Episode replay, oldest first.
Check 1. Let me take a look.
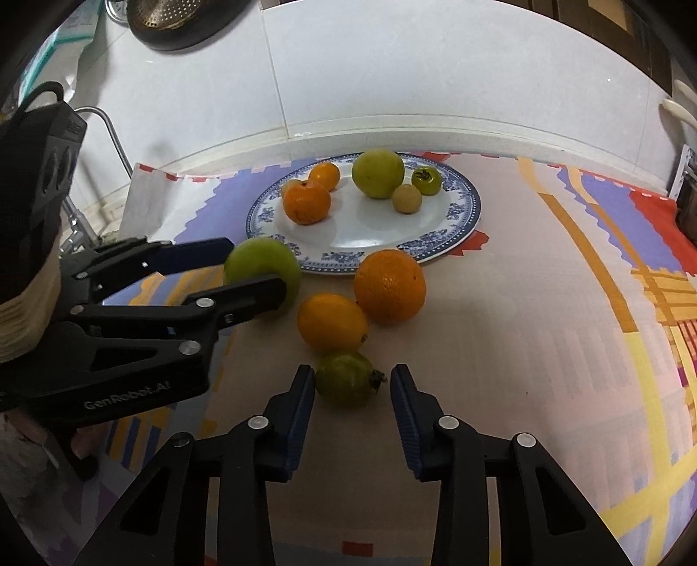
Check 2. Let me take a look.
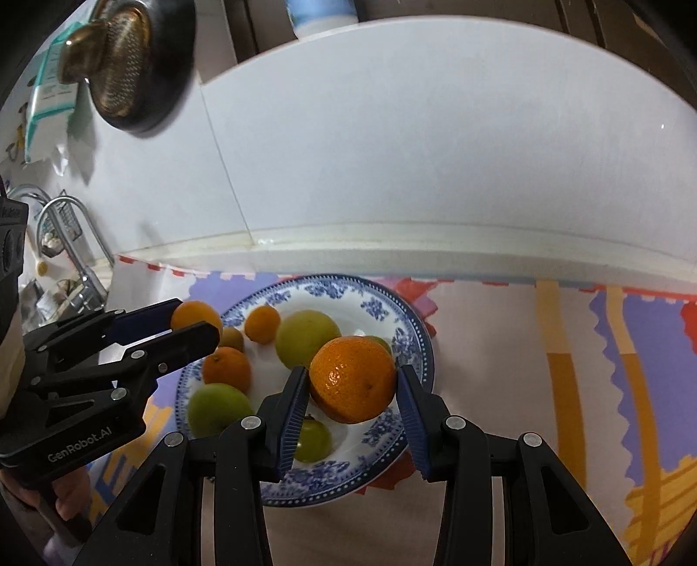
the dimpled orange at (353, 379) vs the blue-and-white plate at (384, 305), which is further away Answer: blue-and-white plate
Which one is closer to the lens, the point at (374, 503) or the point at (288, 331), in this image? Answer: point at (374, 503)
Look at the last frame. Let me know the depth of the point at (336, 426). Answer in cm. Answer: 16.5
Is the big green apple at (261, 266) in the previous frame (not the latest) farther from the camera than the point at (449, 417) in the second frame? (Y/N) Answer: Y
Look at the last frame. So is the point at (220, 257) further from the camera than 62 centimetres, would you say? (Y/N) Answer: N
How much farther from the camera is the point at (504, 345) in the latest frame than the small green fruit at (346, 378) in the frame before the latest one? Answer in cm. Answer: 7.3
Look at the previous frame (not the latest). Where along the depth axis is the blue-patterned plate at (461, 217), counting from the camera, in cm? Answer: 19.6
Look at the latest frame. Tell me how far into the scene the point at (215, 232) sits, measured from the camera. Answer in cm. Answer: 31.3
